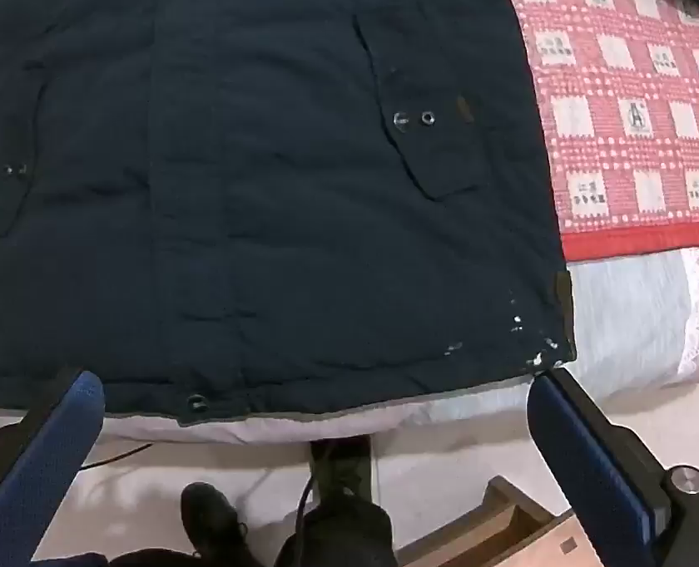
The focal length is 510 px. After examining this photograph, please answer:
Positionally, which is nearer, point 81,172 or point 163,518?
point 81,172

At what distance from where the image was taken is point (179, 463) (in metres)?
0.911

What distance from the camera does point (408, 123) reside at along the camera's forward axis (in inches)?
16.47

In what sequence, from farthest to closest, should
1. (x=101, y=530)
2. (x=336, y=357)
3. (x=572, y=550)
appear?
(x=101, y=530) → (x=572, y=550) → (x=336, y=357)

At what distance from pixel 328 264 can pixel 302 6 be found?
0.810ft

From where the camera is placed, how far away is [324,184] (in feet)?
1.352

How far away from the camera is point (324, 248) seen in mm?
406

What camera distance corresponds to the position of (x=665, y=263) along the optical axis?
17.80 inches

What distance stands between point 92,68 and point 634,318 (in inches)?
22.88

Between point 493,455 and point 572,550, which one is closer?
point 572,550

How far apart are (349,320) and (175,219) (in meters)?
0.164

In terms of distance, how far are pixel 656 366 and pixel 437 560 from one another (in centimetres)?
48.3

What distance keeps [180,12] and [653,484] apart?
508 millimetres

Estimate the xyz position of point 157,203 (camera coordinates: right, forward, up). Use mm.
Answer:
(-161, 406, 65)

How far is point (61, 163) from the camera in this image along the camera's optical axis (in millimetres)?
408

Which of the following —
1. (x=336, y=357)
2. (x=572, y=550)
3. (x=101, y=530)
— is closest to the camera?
(x=336, y=357)

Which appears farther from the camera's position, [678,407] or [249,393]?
[678,407]

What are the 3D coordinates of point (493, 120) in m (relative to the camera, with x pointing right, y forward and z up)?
(0.128, 0.424, 0.141)

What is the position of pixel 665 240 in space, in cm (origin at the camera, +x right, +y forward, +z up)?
(32.5, 45.4, 3.4)

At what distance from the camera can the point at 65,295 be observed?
394mm

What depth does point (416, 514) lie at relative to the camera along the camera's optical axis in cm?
89.5

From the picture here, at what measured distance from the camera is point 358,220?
41.0cm

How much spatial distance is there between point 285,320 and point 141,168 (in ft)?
0.595
